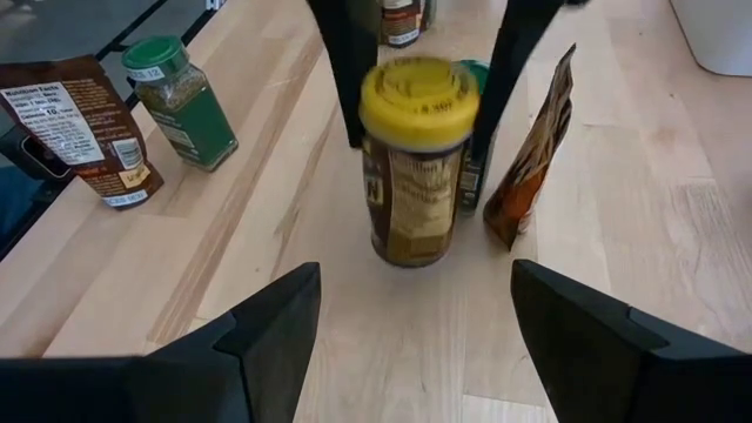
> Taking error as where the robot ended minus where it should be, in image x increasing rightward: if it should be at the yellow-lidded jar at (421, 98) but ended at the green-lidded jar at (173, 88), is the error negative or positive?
negative
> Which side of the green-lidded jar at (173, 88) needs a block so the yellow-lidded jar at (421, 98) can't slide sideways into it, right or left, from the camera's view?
right
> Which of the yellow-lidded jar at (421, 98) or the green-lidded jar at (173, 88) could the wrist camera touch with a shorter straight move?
the yellow-lidded jar
